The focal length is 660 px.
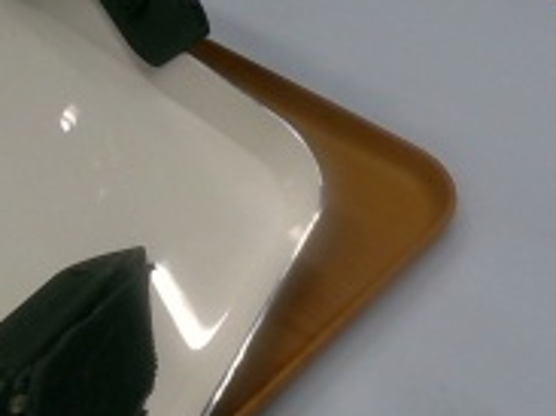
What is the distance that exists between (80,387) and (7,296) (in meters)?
0.146

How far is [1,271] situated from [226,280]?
6.9 cm

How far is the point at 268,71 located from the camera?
323mm

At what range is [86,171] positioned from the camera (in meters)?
0.231

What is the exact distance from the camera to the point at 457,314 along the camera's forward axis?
0.749ft

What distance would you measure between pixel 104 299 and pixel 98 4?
0.181 metres

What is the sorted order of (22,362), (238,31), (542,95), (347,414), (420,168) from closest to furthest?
(22,362)
(347,414)
(420,168)
(542,95)
(238,31)

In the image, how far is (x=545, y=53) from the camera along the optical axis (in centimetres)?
37.2

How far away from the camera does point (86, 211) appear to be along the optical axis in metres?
0.226

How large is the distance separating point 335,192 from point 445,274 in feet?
0.190

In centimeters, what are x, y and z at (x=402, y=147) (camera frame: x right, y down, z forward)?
(5.4, -2.6, 28.2)

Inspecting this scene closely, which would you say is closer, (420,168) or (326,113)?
(420,168)

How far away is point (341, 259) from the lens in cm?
24.4

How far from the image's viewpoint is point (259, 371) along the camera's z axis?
20.7cm

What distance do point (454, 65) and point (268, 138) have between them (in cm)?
16.0

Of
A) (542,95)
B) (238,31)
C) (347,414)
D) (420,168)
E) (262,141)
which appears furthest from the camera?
(238,31)

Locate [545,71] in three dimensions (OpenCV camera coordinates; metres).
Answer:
(0.147, -0.075, 0.357)

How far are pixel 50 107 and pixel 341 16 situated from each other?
212 millimetres

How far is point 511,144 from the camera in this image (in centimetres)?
30.5

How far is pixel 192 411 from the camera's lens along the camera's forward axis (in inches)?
7.58

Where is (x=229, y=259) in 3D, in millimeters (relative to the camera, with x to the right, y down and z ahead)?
(-16, 18, 230)

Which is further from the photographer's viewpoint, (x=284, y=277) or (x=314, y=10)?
(x=314, y=10)

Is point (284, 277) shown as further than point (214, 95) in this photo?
No
